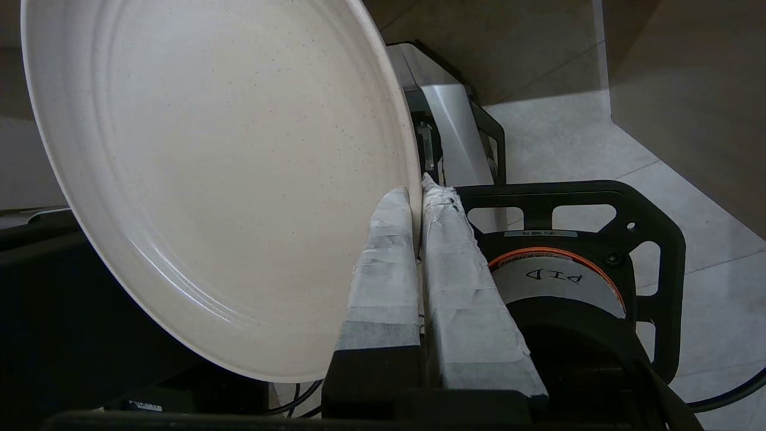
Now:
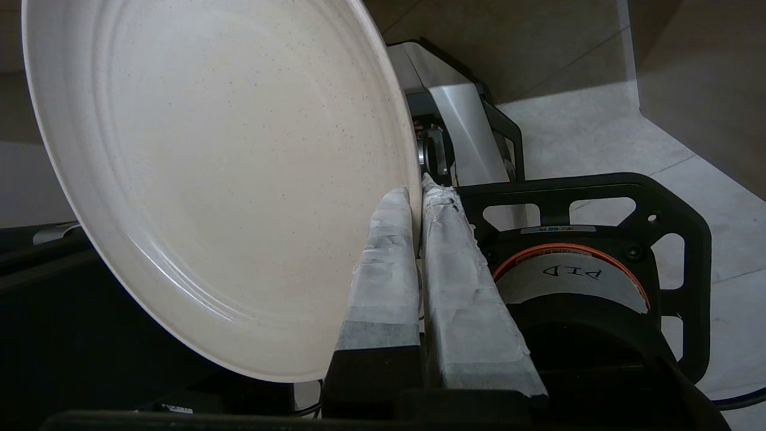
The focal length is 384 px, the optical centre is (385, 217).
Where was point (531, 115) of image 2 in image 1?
[513, 117]
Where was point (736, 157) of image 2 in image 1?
[687, 159]
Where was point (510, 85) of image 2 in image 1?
[496, 88]
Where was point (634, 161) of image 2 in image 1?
[605, 164]
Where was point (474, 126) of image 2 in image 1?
[462, 124]
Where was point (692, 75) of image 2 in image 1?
[655, 87]
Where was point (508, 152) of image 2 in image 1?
[491, 151]
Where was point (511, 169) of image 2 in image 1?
[494, 167]
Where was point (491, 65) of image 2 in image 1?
[478, 69]
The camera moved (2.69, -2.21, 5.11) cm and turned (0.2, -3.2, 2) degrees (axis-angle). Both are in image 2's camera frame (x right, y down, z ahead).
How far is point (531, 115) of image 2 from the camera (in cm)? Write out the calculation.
In image 1: (513, 117)
Lens distortion: small
Corrected for the turn = (513, 117) rotated by (-0.2, 3.2, -2) degrees = (534, 112)
Shift in x = 534 − 531 = 3 px, too small to triangulate
Depth ≈ 97.3 cm
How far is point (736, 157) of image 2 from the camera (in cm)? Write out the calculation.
In image 1: (687, 159)
Lens distortion: small
Corrected for the turn = (687, 159) rotated by (-0.2, 3.2, -2) degrees = (721, 146)
Shift in x = 721 − 736 = -15 px
Pixels from centre = 721 − 385 = 336 px
Depth = (focal length × move right − pixels from centre × move ahead) / shift = (384 × 2.69 − 336 × 5.11) / (-15) = (1032.96 − 1716.96) / (-15) = -684 / (-15) = 45.6 cm
